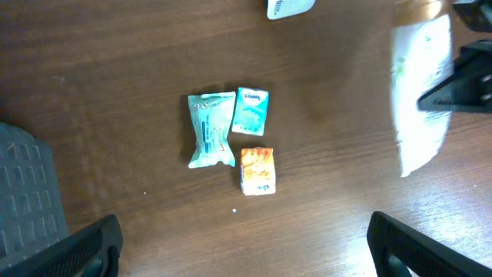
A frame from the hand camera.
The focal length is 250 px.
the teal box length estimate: 75 mm
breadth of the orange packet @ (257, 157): 56 mm
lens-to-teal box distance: 412 mm
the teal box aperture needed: 51 mm
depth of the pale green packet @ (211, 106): 395 mm
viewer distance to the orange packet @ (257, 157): 407 mm
